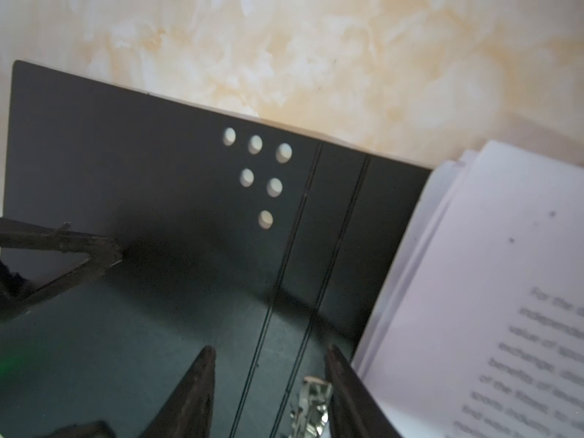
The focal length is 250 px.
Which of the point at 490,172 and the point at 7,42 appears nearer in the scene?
the point at 490,172

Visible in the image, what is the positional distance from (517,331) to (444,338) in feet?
0.072

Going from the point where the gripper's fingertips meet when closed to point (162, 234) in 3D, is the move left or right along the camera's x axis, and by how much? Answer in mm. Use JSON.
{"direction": "left", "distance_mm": 63}

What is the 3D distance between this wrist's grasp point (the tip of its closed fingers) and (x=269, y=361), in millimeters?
31

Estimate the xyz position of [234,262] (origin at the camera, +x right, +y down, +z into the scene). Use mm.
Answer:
(-29, 21, 122)

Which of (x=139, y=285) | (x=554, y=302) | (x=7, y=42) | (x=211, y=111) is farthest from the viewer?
(x=7, y=42)

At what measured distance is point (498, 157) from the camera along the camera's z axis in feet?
0.302

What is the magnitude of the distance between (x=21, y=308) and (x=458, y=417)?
0.222 m

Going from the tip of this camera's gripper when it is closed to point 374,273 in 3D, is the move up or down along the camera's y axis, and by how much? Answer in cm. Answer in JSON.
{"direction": "up", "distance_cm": 3.0}

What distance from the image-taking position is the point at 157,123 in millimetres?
129

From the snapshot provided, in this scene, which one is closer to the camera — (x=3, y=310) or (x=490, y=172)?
(x=490, y=172)

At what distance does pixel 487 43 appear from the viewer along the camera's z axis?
0.300 ft

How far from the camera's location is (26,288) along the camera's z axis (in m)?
0.128

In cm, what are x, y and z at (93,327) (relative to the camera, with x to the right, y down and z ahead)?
(-13.7, 7.0, 15.5)

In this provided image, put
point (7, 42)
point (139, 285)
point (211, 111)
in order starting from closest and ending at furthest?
point (211, 111) → point (139, 285) → point (7, 42)

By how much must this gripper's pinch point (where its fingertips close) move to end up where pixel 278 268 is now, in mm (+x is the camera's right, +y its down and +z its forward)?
(4, -29, 22)

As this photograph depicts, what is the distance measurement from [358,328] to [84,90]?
20.3 centimetres

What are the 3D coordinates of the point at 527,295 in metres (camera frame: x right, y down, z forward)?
(0.078, 0.024, 0.091)

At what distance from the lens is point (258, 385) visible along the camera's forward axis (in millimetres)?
123

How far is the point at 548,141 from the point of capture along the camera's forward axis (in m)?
0.089

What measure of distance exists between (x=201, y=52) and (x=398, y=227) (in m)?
0.122

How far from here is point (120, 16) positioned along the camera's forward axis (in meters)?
0.133

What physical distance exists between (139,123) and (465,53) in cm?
15.3

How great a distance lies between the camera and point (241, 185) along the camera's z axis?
11.8cm

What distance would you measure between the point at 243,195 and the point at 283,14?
0.253ft

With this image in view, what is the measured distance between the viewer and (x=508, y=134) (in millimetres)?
92

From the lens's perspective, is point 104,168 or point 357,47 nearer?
point 357,47
